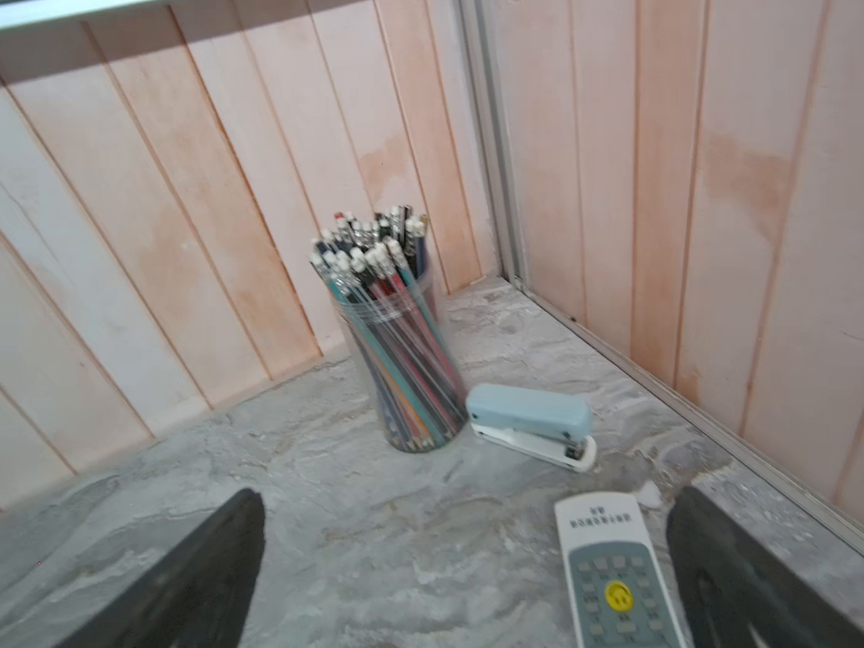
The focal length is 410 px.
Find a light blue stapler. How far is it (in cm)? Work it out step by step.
Pixel: (536, 422)
Opposite edges: (522, 452), (543, 391)
Size in pixels = sqrt((543 - 522)^2 + (452 - 391)^2) = 65 px
Actual size: about 5.3 cm
Distance from the camera = focal length * actual size / size in pixels = 410 * 5.3 / 65 = 33.4 cm
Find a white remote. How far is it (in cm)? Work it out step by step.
Pixel: (622, 612)
Opposite edges: (568, 585), (658, 568)
Size in pixels = sqrt((658 - 568)^2 + (585 - 568)^2) = 92 px
Actual size: about 5.3 cm
Distance from the camera = focal length * actual size / size in pixels = 410 * 5.3 / 92 = 23.6 cm
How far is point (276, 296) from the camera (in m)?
0.494
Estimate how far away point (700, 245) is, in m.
0.334
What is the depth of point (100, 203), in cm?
39.5
